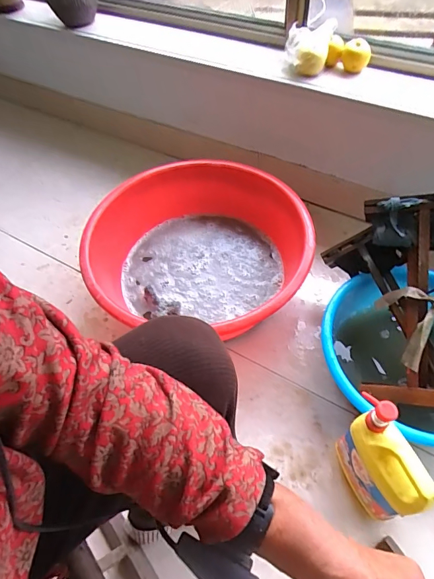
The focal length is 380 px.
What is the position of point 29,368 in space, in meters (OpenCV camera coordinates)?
(-0.117, 0.049, 0.237)

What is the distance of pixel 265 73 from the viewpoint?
1.029 meters

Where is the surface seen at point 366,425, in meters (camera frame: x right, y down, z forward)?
(0.238, 0.217, 0.604)

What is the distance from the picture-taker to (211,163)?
1.047 meters

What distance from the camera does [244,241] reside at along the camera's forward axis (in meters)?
1.086

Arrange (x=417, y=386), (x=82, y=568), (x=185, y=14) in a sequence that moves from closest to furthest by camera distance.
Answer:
(x=82, y=568) < (x=417, y=386) < (x=185, y=14)

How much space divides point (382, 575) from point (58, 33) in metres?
1.394

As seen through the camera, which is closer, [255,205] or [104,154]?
[255,205]

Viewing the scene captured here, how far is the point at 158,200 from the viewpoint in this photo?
1080mm

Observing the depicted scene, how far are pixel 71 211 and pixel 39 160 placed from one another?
36.3cm

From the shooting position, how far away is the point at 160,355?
374 mm

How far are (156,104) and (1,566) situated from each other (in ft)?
4.166

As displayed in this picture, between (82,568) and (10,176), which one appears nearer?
(82,568)

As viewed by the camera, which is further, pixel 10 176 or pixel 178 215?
pixel 10 176

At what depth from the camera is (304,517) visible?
306 mm

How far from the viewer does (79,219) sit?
123.3cm

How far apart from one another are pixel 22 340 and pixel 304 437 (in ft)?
2.269

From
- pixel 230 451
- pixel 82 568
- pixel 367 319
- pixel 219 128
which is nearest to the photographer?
pixel 230 451

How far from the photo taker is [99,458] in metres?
0.301

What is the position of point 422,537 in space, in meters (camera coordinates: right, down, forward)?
(0.380, 0.457, 0.705)

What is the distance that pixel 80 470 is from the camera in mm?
324

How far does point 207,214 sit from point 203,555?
3.100 feet

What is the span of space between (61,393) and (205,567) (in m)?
0.181
